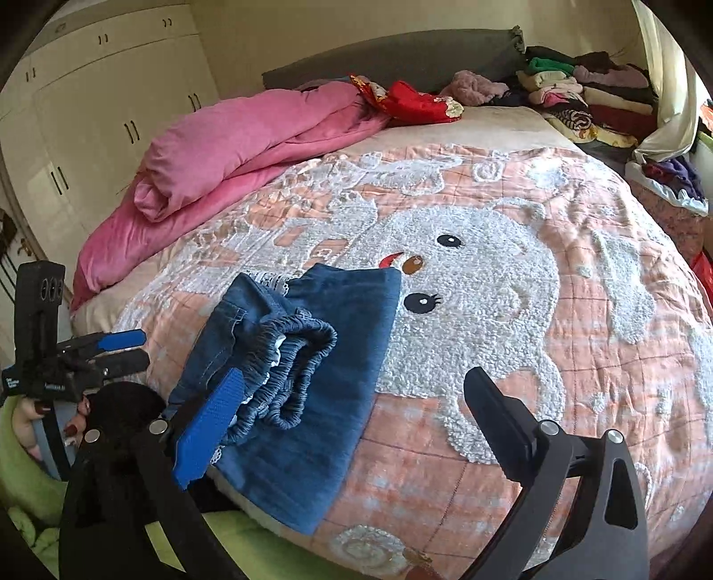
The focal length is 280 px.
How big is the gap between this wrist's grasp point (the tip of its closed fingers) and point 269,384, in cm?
8.9

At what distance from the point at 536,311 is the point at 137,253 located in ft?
2.76

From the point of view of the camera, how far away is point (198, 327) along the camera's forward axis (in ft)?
1.03

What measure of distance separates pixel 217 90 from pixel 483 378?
10.936ft

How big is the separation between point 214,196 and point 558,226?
76.7 cm

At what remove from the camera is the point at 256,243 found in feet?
1.42

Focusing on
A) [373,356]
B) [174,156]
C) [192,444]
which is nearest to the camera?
[192,444]

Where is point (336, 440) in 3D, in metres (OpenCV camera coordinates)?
(-0.013, 0.108, 0.181)

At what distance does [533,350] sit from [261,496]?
24.4 centimetres

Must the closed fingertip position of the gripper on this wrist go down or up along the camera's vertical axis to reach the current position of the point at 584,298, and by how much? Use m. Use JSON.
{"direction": "up", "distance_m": 0.031}

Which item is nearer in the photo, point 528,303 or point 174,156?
point 528,303

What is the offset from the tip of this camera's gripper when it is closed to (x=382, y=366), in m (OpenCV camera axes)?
(0.022, 0.024, 0.089)

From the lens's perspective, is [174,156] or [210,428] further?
[174,156]

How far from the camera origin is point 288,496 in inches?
6.06

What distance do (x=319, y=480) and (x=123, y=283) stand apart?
0.71 m

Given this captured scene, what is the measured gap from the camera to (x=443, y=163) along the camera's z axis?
51.1cm

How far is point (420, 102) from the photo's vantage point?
857 mm

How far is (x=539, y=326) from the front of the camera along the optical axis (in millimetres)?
198

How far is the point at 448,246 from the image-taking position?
12.34 inches

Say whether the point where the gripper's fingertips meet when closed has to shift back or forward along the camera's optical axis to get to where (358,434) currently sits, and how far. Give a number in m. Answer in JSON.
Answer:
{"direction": "forward", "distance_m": 0.052}

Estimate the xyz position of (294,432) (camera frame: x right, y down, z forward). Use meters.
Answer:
(-0.047, 0.111, 0.193)

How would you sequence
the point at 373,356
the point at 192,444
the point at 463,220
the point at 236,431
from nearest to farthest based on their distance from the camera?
the point at 192,444 → the point at 236,431 → the point at 373,356 → the point at 463,220

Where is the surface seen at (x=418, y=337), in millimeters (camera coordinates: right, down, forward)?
(55, 37, 227)

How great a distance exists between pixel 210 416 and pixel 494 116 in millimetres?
1363

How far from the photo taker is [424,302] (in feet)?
0.82

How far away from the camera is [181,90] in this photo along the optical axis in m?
1.68
